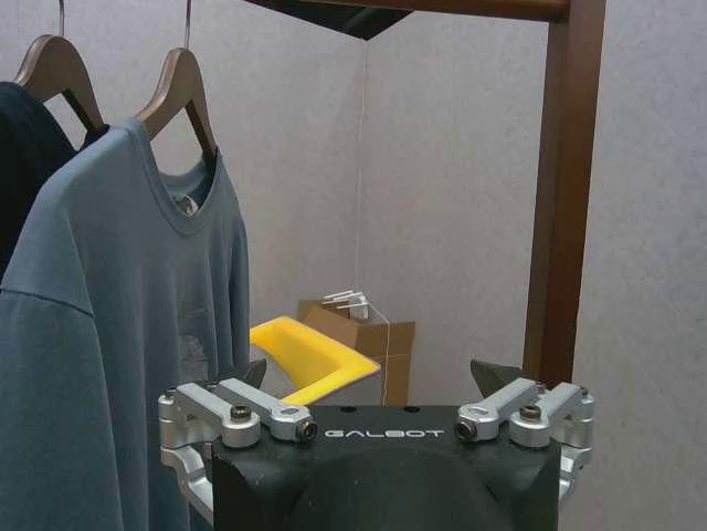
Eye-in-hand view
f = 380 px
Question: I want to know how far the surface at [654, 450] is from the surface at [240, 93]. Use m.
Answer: 1.92

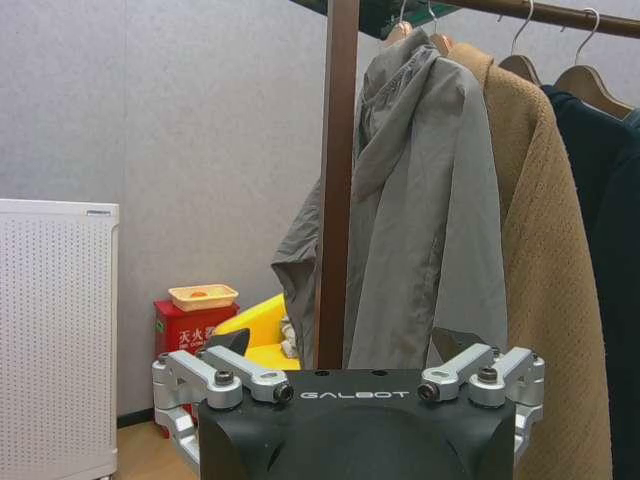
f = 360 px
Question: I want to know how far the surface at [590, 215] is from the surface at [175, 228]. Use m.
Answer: 1.56

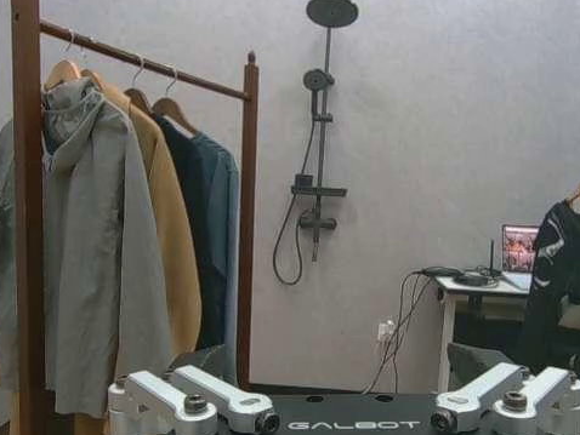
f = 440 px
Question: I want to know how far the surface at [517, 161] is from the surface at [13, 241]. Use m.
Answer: 2.07

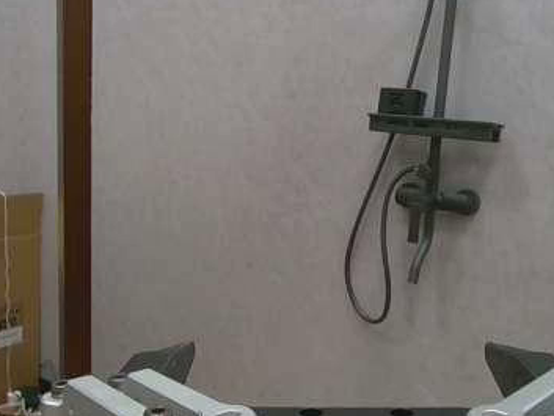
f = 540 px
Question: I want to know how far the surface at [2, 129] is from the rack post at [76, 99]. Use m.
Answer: 1.51

